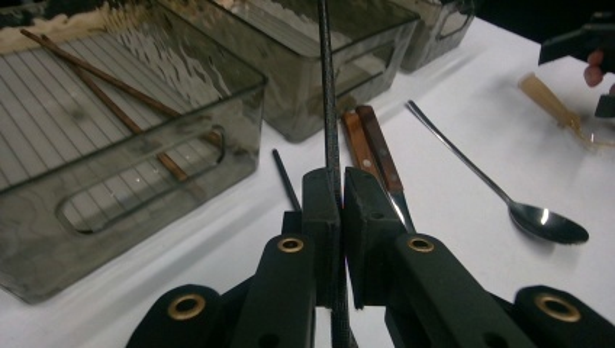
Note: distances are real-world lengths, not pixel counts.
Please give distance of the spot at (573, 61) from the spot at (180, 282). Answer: Around 23.2 inches, point to point.
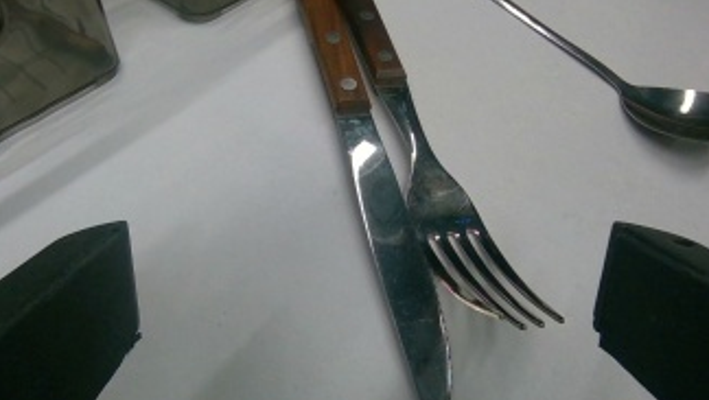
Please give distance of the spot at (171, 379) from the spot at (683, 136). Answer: Around 7.4 inches, point to point.
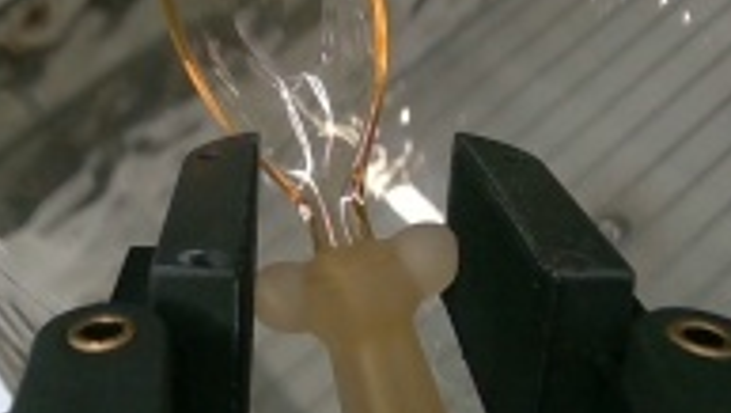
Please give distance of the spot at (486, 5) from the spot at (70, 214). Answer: Around 5.6 inches, point to point.
